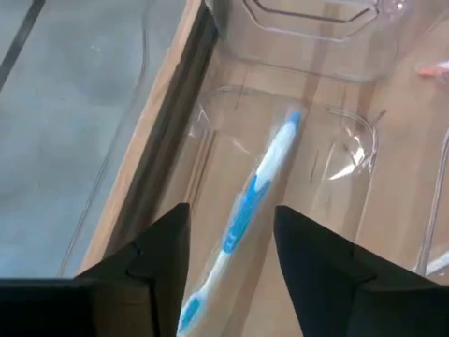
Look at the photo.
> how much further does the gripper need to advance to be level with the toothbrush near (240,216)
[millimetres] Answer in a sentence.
Along the gripper's pointing direction, the toothbrush near (240,216) lies ahead of the fingertips by 116 mm.
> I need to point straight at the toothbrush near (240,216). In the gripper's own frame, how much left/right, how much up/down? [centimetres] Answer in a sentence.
Aligning the claw with the toothbrush near (240,216) in gripper coordinates takes 1.6 cm to the right and 6.0 cm down.
